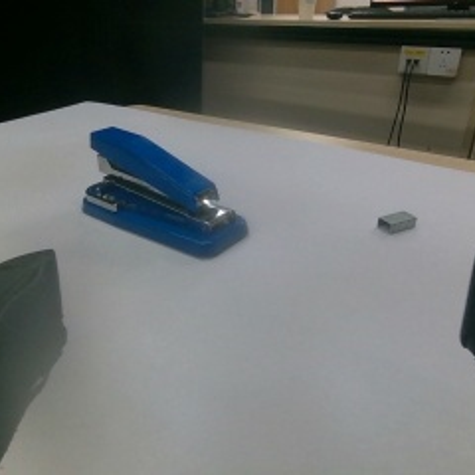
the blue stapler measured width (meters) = 0.056
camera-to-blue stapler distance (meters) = 0.303
